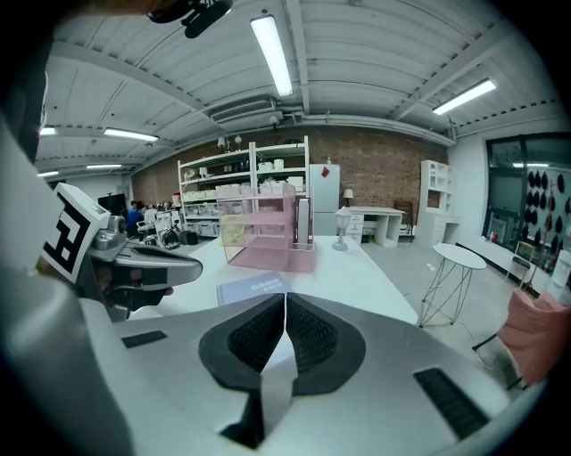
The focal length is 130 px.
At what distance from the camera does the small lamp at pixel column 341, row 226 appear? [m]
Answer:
0.56
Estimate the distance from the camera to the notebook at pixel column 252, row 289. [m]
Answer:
0.34
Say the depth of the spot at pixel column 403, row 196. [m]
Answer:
2.40
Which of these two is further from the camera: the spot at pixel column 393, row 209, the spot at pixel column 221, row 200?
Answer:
spot at pixel column 393, row 209
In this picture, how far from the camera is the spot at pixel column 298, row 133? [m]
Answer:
2.57
